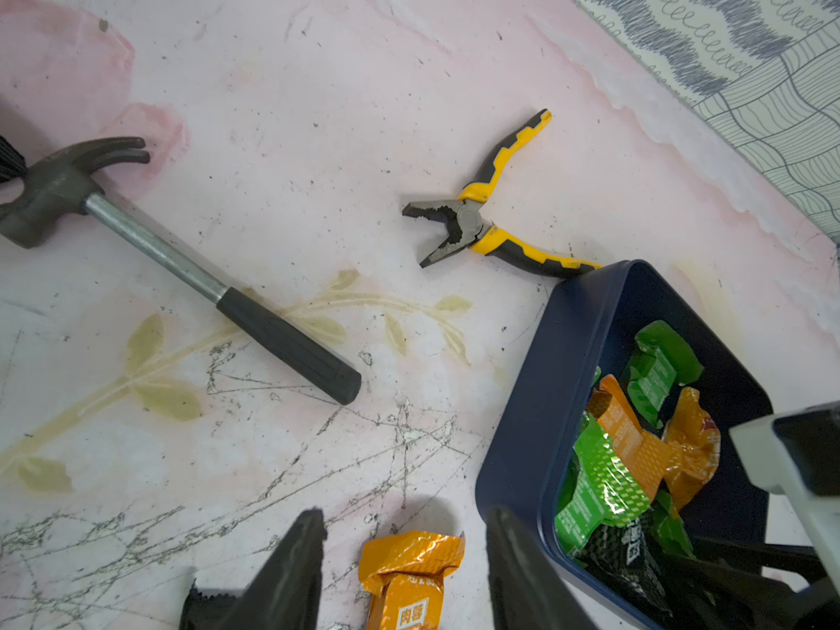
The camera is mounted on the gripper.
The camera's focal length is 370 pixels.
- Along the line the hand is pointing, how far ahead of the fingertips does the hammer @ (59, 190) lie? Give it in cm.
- 9.8 centimeters.
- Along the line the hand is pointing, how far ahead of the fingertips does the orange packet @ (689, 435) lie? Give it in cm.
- 16.4 centimeters.
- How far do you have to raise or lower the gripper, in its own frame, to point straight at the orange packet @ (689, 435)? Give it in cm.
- 12.4 centimeters down.
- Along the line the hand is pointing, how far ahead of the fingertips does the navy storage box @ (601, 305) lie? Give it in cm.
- 14.8 centimeters.
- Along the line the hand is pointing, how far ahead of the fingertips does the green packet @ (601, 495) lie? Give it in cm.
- 8.3 centimeters.
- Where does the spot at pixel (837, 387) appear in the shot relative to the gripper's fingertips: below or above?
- Above.
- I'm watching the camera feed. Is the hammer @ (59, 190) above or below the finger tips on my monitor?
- Above.
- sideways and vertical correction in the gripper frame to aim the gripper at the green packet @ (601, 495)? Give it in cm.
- 11.2 centimeters right and 9.0 centimeters down.
